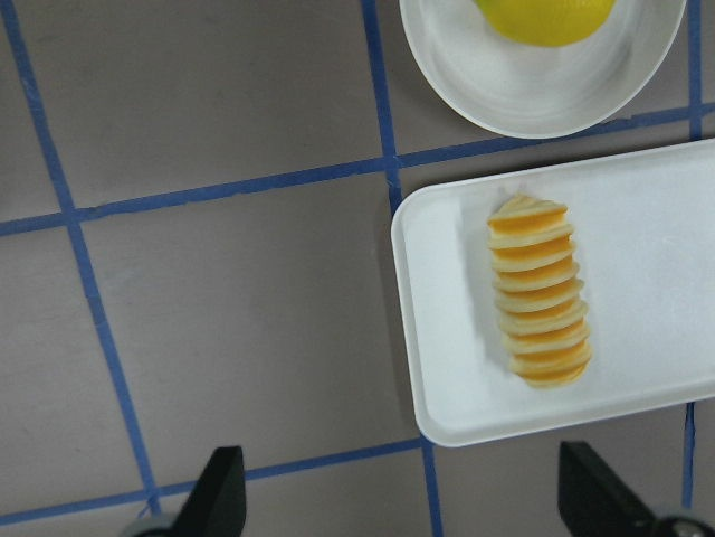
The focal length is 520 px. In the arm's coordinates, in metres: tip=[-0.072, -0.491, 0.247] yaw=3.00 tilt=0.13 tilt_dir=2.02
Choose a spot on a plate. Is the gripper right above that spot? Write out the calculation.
Plate: pixel (641, 213)
Spot straight below the gripper: (353, 279)
Gap right in the image ~ 0.234 m
Gap up in the image ~ 0.048 m
Image right, in the arm's axes = (cos(yaw), sin(yaw)) = (cos(3.00), sin(3.00)) = (-0.990, 0.141)
Image up, in the arm's axes = (-sin(yaw), cos(yaw)) = (-0.141, -0.990)
Move = gap right * image right + gap up * image up = 0.234 * (-0.990, 0.141) + 0.048 * (-0.141, -0.990) = (-0.238, -0.015) m
Goal = tip + move = (-0.072, -0.491) + (-0.238, -0.015) = (-0.310, -0.506) m
Distance to move = sqrt((-0.238)**2 + (-0.015)**2) = 0.238 m
Lined up (within 0.02 m)? 0.238 >= 0.02, so no
